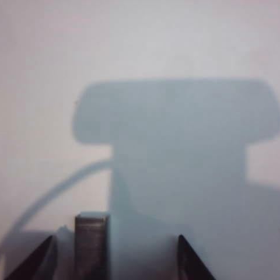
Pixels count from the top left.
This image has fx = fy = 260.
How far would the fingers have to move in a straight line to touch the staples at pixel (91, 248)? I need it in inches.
About 0.4 in from the staples at pixel (91, 248).
